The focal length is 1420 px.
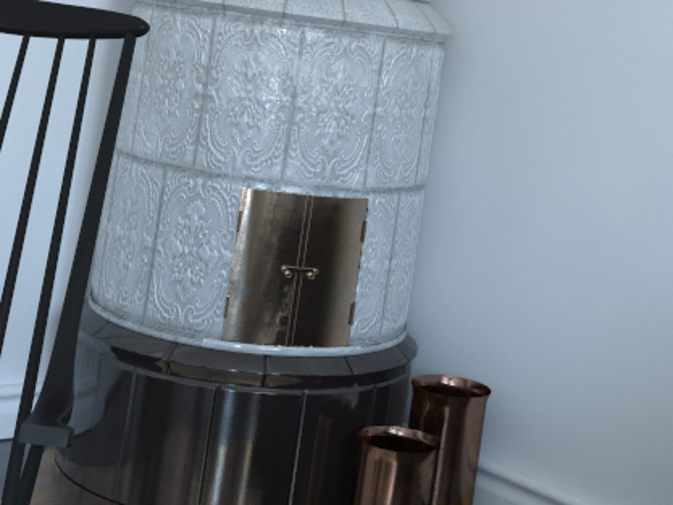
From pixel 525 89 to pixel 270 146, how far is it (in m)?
0.61

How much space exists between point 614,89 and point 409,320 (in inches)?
31.3

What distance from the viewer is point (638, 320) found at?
2.93 meters

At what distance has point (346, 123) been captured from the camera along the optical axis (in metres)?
2.95

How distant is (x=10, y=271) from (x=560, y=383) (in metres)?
1.52

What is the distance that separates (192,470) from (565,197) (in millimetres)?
938

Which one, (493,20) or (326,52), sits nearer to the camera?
(326,52)

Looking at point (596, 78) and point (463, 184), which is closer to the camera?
point (596, 78)

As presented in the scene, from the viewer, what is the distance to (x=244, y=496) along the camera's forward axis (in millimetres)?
3020

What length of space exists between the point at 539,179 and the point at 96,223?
1.49 meters

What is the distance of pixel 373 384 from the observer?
10.2 ft

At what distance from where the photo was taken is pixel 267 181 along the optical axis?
294cm

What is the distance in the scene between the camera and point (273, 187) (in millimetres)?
2941

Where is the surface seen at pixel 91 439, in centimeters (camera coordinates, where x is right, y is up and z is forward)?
(-50, -37, 312)

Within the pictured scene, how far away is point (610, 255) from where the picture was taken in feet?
9.77

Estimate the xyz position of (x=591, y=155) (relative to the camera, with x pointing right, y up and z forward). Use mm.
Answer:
(539, 199, 3007)

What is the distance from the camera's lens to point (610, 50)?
2958 mm

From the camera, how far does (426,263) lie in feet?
11.1

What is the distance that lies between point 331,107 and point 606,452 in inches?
35.5

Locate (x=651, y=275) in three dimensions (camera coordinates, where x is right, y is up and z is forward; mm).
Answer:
(637, -49, 2901)
